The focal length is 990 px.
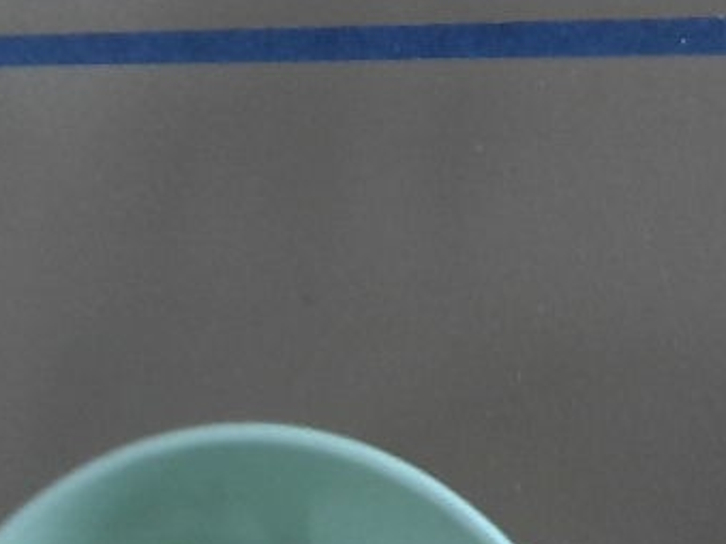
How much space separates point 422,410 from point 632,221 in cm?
6.3

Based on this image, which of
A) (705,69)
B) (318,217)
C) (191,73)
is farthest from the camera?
(191,73)

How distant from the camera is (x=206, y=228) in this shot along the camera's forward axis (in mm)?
251

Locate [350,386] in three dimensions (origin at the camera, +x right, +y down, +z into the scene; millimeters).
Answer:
(-3, 26, 228)

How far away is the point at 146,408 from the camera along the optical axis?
24.3 cm

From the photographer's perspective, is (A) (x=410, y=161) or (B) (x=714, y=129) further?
(A) (x=410, y=161)

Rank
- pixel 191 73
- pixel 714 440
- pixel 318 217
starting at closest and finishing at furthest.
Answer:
pixel 714 440 → pixel 318 217 → pixel 191 73

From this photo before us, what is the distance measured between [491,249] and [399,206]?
0.083 ft

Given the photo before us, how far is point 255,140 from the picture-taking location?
25.4cm

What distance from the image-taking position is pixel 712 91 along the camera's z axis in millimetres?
218

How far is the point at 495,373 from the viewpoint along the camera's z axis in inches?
8.55

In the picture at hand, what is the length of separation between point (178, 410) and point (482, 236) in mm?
83

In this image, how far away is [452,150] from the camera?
235 mm

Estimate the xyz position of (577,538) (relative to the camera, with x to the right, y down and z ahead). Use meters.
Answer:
(0.044, 0.055, 0.202)

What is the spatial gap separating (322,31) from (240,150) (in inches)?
1.49

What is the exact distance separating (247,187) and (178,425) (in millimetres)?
60

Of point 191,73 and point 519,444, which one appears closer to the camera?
point 519,444

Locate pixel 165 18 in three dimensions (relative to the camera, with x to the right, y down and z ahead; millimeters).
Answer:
(-54, -70, 274)

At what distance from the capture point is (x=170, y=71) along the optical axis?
26.8cm

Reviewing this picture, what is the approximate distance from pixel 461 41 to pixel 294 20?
0.154ft

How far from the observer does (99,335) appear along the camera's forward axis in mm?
253

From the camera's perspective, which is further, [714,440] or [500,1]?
[500,1]

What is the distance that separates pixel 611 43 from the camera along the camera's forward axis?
229 millimetres
